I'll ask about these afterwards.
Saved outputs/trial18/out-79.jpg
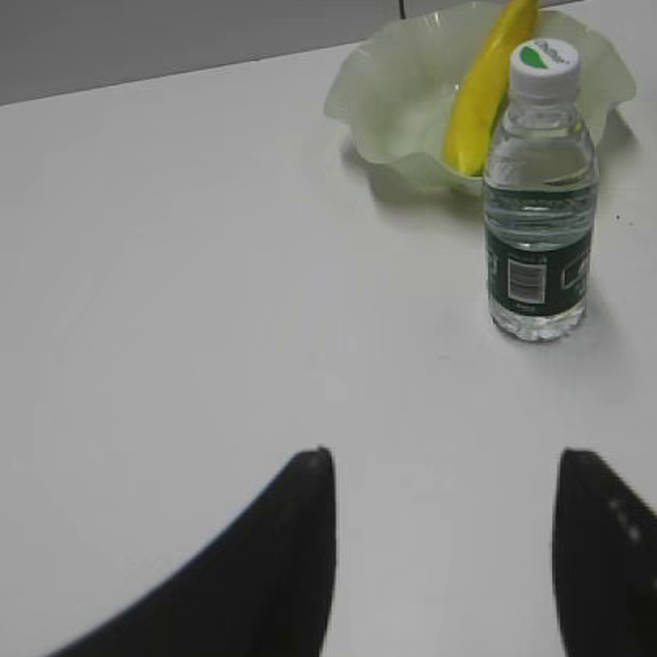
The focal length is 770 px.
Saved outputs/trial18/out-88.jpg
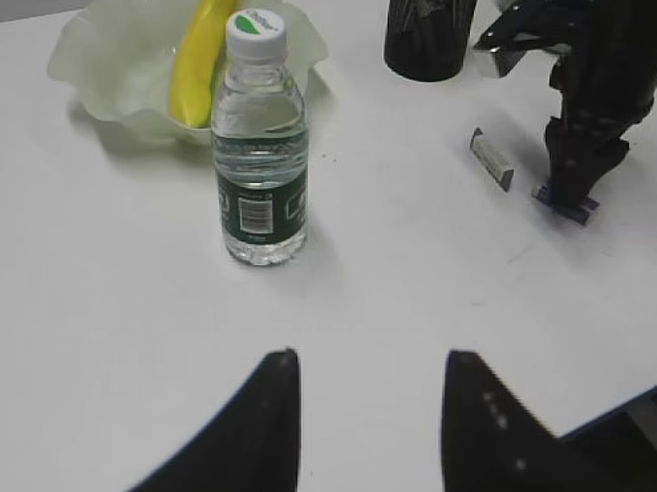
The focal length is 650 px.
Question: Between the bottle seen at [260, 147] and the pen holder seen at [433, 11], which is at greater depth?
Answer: pen holder

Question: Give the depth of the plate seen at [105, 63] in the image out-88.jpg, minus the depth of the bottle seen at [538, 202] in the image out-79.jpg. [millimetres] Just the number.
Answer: 179

